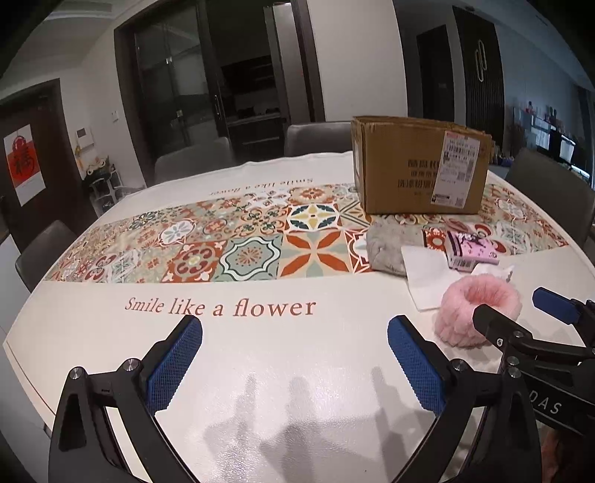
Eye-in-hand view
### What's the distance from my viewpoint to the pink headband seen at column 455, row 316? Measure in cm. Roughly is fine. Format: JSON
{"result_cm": 15}

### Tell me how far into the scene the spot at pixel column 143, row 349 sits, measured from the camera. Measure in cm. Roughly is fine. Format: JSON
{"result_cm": 20}

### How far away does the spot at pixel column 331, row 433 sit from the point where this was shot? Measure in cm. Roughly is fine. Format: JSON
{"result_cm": 13}

